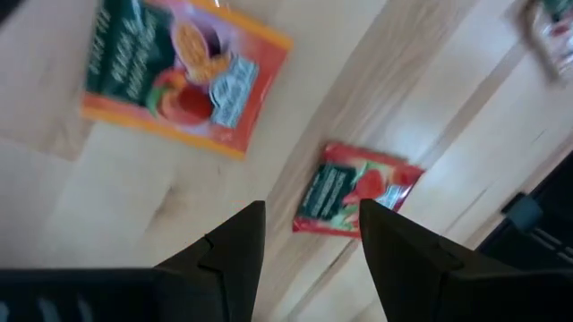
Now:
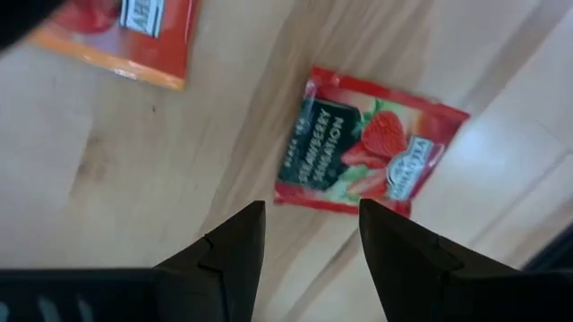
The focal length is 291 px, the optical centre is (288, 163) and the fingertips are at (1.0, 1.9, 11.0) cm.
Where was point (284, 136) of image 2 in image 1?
[303, 187]
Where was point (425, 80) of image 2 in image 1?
[398, 147]
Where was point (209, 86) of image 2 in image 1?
[258, 156]
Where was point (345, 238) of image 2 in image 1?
[337, 254]
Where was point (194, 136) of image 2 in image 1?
[243, 188]
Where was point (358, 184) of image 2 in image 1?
[351, 216]
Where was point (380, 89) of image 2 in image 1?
[370, 155]
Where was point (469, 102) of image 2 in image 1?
[425, 161]
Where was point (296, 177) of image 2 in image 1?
[310, 213]
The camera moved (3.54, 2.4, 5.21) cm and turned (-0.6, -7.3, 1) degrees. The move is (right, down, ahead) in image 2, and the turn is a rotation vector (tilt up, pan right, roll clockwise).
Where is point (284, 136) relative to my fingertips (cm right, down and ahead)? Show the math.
In image 1: (303, 187)
Lens distortion: small
With the camera's turn undone = (303, 187) rotated by (0.6, 7.3, -1) degrees = (341, 184)
Shift in x = 341 - 284 = 57 px
Pixels from centre = 341 - 288 = 53 px
Depth = (focal length * move right - pixels from centre * move ahead) / shift = (291 * 3.54 - 53 * 5.21) / 57 = (1030.14 - 276.13) / 57 = 754.01 / 57 = 13.2 cm
Right of the camera = (x - centre x) * depth / focal length = (284 - 288) * 13.2 / 291 = -0.2 cm
Down from the camera = (y - centre y) * depth / focal length = (136 - 163) * 13.2 / 291 = -1.2 cm
From the fingertips = (right, down, depth) - fingertips = (-0.2, -1.2, 13.2) - (1.0, 1.9, 11.0) = (-1.2, -3.1, 2.2) cm
Is that point where the fingertips would close? no
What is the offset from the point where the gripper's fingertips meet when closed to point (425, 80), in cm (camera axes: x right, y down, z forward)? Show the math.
In image 1: (398, 147)
Lens distortion: small
With the camera's turn undone = (398, 147) rotated by (0.6, 7.3, -1) degrees = (443, 141)
Shift in y = 141 - 80 = 61 px
Pixels from centre = 141 - 163 = -22 px
Depth = (focal length * move down - pixels from centre * move ahead) / shift = (291 * 2.4 - (-22) * 5.21) / 61 = (698.4 - (-114.62)) / 61 = 813.02 / 61 = 13.3 cm
Right of the camera = (x - centre x) * depth / focal length = (425 - 288) * 13.3 / 291 = 6.3 cm
Down from the camera = (y - centre y) * depth / focal length = (80 - 163) * 13.3 / 291 = -3.8 cm
From the fingertips = (right, down, depth) - fingertips = (6.3, -3.8, 13.3) - (1.0, 1.9, 11.0) = (5.3, -5.7, 2.3) cm
Is that point where the fingertips would close? no
